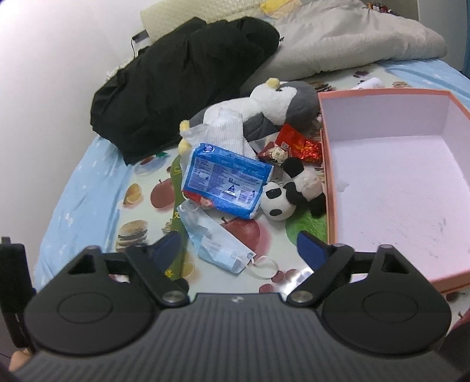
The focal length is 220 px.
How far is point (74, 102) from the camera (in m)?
1.221
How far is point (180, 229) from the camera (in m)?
0.371
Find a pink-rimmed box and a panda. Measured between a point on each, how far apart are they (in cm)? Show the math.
Pink-rimmed box: pixel (397, 147), depth ≈ 35.3 cm
Panda: pixel (302, 189), depth ≈ 32.5 cm
Offset across the image ≈ 23.8 cm
Depth offset = 35.3 - 32.5 = 2.8 cm
Distance = √(offset across the image² + depth offset²) = √(23.8² + 2.8²) = 24.0 cm
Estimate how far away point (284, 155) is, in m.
0.374
